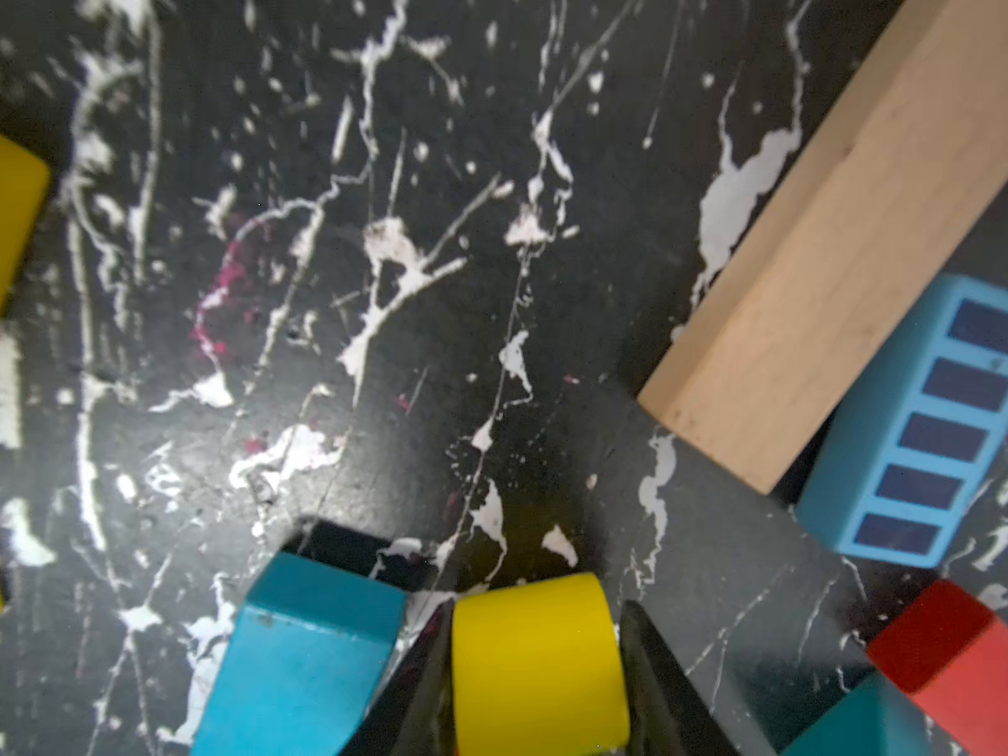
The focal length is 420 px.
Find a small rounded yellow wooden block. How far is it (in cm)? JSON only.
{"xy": [540, 686], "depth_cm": 7.6}
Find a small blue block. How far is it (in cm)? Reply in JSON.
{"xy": [317, 625], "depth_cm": 8.0}
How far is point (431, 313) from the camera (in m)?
0.082
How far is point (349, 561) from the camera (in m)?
0.094
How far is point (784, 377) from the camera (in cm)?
7.9
